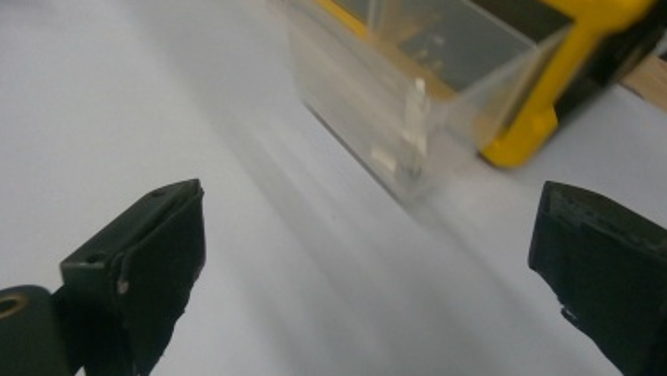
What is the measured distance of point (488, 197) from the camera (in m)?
0.249

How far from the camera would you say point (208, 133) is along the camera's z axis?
0.268 m

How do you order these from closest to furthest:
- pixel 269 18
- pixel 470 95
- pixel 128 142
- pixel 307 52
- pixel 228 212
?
pixel 470 95 → pixel 307 52 → pixel 228 212 → pixel 128 142 → pixel 269 18

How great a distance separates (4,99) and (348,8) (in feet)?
0.870

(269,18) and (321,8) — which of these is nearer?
(321,8)

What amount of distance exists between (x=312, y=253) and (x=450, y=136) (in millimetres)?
99

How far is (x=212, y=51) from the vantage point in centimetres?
31.4

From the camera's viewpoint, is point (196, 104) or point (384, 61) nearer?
point (384, 61)

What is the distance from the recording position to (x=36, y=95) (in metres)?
0.280

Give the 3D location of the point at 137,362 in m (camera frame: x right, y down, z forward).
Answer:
(-0.033, 0.030, 0.066)

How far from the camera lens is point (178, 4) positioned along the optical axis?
13.67 inches

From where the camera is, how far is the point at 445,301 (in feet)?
0.695

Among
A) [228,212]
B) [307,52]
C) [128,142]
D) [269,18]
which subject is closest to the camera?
[307,52]

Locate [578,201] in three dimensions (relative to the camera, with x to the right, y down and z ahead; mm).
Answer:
(48, 3, 77)

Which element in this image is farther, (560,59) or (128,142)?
(128,142)

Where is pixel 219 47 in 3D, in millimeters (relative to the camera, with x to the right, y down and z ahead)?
(-94, -116, 317)

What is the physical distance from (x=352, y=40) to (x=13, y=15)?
0.339m

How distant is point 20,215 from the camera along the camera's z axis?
0.228 meters

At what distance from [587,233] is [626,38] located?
0.201 metres

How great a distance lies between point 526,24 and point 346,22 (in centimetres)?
14.5

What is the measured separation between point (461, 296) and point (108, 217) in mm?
209

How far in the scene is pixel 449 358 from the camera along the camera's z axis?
0.196 metres

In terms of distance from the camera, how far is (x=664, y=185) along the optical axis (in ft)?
0.859
